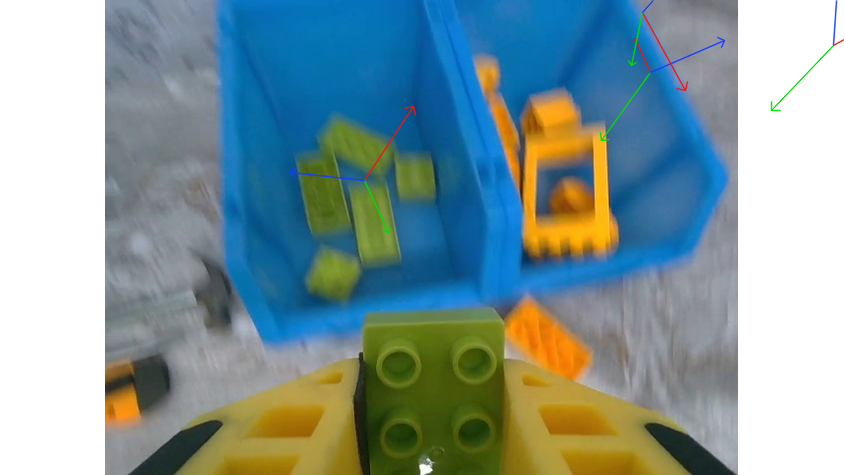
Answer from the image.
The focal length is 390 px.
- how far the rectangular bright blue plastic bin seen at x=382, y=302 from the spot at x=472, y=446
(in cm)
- ~17.2 cm.
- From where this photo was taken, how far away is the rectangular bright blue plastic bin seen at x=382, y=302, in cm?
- ~25.1 cm.
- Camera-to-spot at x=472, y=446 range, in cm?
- ~8.4 cm.
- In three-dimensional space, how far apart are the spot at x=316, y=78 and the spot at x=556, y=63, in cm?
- ~23.2 cm.
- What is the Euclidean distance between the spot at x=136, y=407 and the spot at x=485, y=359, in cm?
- ~28.2 cm.
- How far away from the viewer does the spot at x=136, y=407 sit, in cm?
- ~25.6 cm.
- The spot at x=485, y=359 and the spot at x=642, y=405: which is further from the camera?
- The spot at x=642, y=405.
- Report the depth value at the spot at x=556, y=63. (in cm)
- ~38.2 cm.
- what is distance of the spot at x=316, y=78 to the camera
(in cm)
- ~34.0 cm.
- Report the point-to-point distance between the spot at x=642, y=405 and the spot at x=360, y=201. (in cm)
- ~27.3 cm.
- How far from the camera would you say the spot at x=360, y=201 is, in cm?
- ~31.8 cm.
